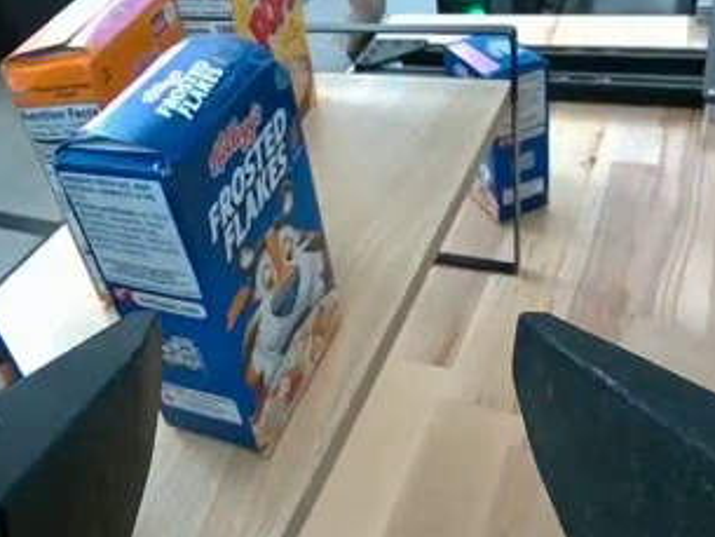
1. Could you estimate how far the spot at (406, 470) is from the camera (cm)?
~43.3cm
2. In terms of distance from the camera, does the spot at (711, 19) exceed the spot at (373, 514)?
yes
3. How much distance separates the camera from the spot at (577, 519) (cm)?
~9.4cm
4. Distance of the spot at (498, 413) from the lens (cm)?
~45.4cm
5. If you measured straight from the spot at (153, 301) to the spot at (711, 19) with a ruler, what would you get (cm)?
~68.4cm
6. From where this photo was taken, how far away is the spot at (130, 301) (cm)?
~23.5cm
